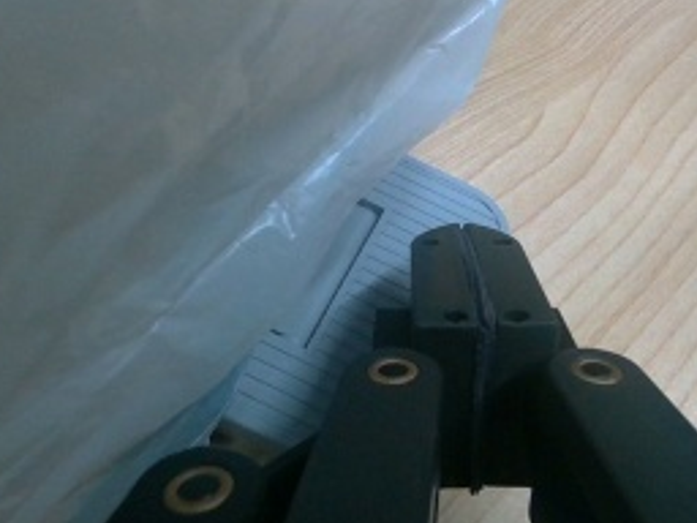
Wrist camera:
Does point (515,385) or point (387,241) sit farther from the camera?
(1) point (515,385)
(2) point (387,241)
2
Distance from camera: which is greater, point (643,143) or point (551,366)?
(1) point (551,366)
(2) point (643,143)
2
Depth estimate for point (529,374), please.
(1) 7.5 centimeters
(2) 3.7 centimeters
(3) 1.8 centimeters
(4) 0.9 centimeters
1
Is point (526,390) nearer than 3.4 centimeters to the camera or not?
(1) Yes
(2) No
2
Is point (578,399) nearer than 3.5 centimeters to the camera or not?
(1) No
(2) Yes
1
